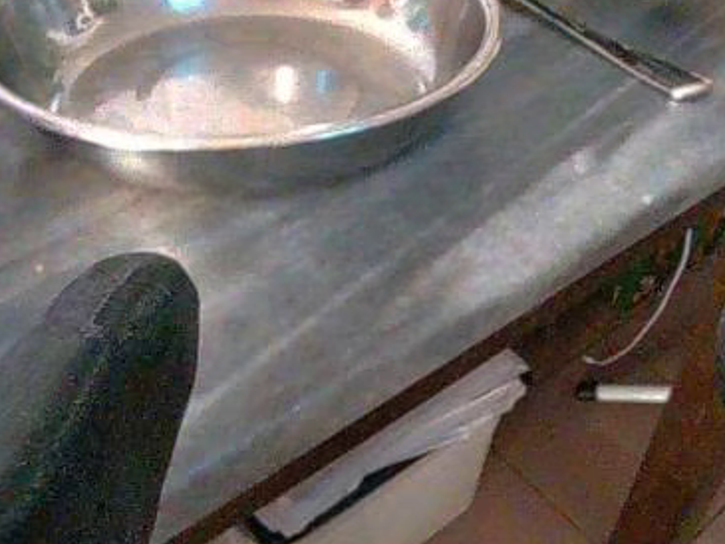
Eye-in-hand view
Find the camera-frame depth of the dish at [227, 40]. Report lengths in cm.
28.2 centimetres.

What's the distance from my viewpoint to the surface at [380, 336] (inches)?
7.4 inches.

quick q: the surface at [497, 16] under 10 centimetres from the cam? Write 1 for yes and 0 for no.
0

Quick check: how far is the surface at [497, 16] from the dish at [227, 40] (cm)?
9.6 centimetres.

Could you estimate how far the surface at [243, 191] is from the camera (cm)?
22.0 centimetres.

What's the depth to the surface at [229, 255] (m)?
0.208 metres.

